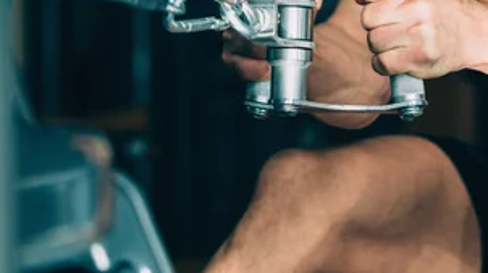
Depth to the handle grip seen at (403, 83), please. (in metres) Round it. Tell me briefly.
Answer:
Somewhere near 2.0 m.
